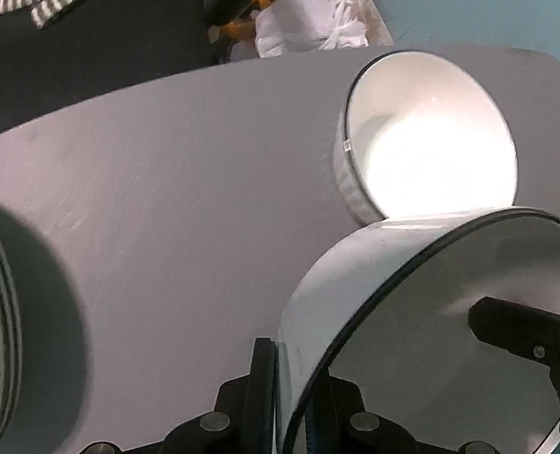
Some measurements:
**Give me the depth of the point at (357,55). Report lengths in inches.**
9.0

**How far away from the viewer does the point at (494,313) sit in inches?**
4.5

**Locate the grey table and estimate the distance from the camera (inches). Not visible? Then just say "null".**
(178,181), 7.7 in

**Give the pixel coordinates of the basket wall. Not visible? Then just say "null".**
null

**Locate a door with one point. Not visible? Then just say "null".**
null

